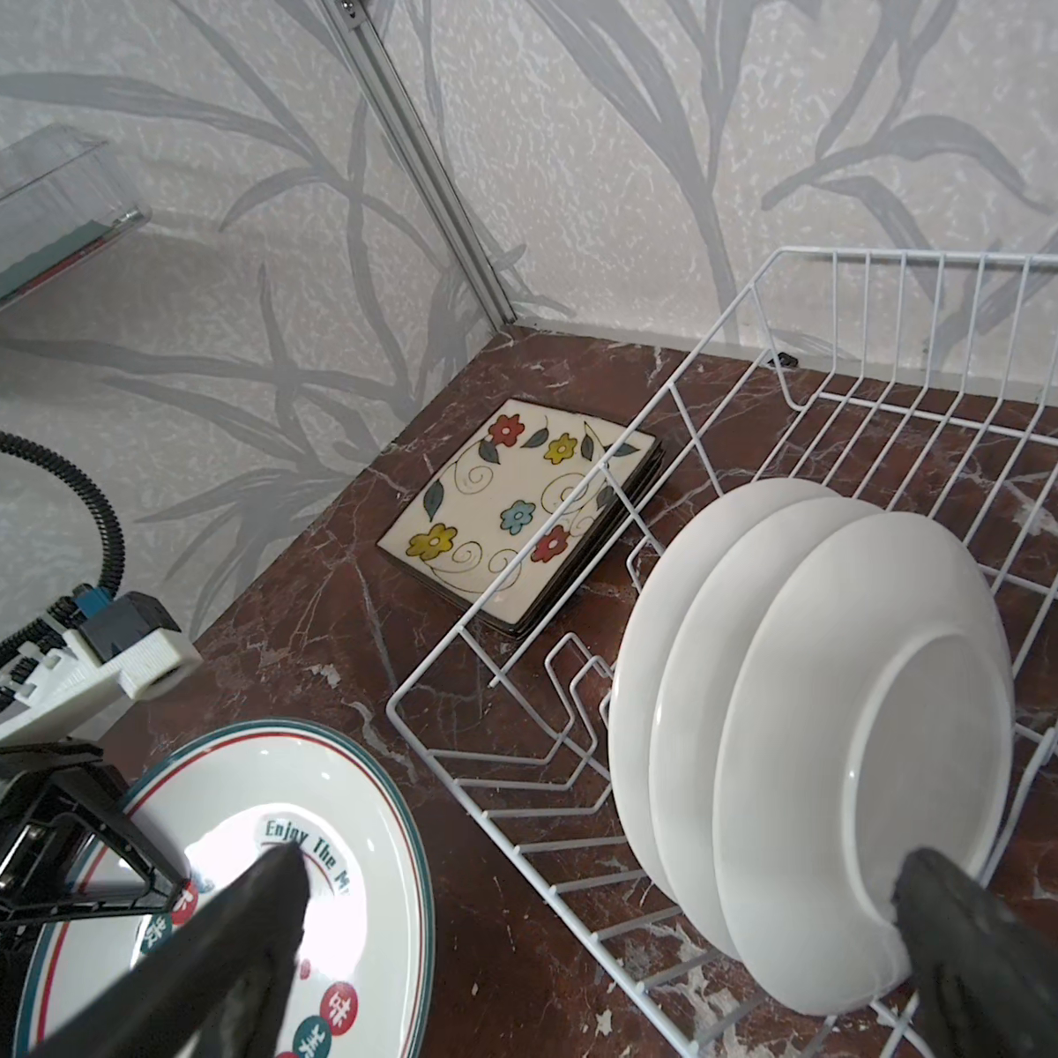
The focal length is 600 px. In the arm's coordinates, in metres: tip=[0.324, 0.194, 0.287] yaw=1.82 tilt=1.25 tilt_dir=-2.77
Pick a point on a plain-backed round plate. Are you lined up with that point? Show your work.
Plain-backed round plate: pixel (870, 718)
Spot straight below the gripper: (799, 1043)
Offset right in the image ≈ 0.061 m
Offset up in the image ≈ 0.073 m
Image right, in the arm's axes = (cos(yaw), sin(yaw)) = (cos(1.82), sin(1.82)) = (-0.247, 0.969)
Image up, in the arm's axes = (-sin(yaw), cos(yaw)) = (-0.969, -0.247)
Move = offset right × image right + offset up × image up = 0.061 × (-0.247, 0.969) + 0.073 × (-0.969, -0.247) = (-0.086, 0.041) m
Goal = tip + move = (0.324, 0.194) + (-0.086, 0.041) = (0.238, 0.235) m
Distance to move = √((-0.086)² + 0.041²) = 0.095 m
Lined up (within 0.02 m)? 0.095 ≥ 0.02, so no
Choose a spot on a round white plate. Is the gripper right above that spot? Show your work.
Round white plate: pixel (264, 784)
Spot straight below the gripper: (799, 1043)
Offset right in the image ≈ -0.230 m
Offset up in the image ≈ 0.099 m
Image right, in the arm's axes = (cos(yaw), sin(yaw)) = (cos(1.82), sin(1.82)) = (-0.247, 0.969)
Image up, in the arm's axes = (-sin(yaw), cos(yaw)) = (-0.969, -0.247)
Move = offset right × image right + offset up × image up = -0.230 × (-0.247, 0.969) + 0.099 × (-0.969, -0.247) = (-0.039, -0.247) m
Goal = tip + move = (0.324, 0.194) + (-0.039, -0.247) = (0.285, -0.053) m
Distance to move = √((-0.039)² + (-0.247)²) = 0.250 m
Lined up (within 0.02 m)? 0.250 ≥ 0.02, so no
